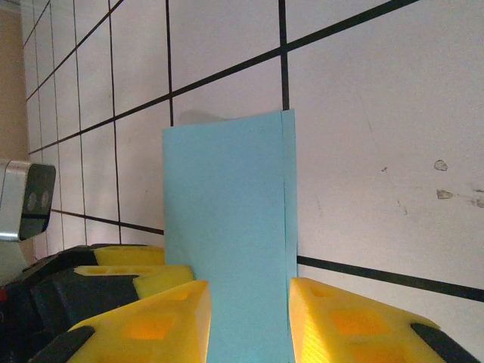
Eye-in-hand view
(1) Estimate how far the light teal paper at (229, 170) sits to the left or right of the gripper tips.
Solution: Left 0.9 centimetres.
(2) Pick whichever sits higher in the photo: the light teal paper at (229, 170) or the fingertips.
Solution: The light teal paper at (229, 170).
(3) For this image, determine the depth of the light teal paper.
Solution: About 16.4 centimetres.
